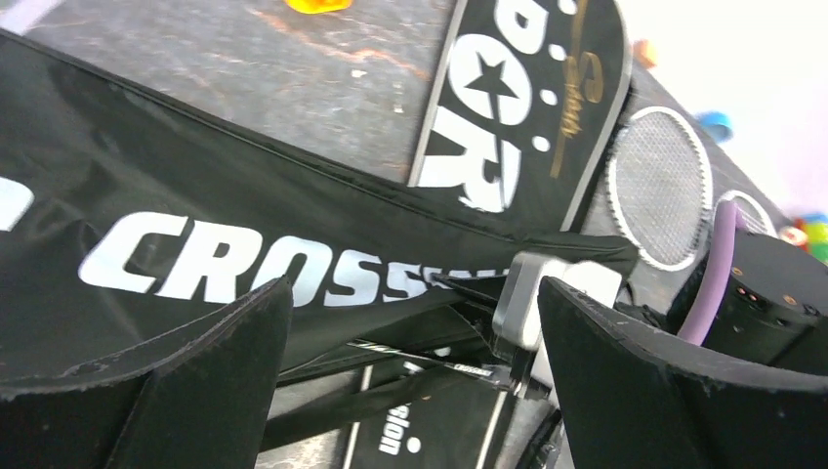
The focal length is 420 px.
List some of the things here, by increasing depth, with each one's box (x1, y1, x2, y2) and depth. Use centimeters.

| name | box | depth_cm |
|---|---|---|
| badminton racket | [606, 107, 713, 272] | 55.4 |
| orange plastic object | [634, 39, 658, 69] | 59.2 |
| blue plastic object | [696, 111, 733, 144] | 64.0 |

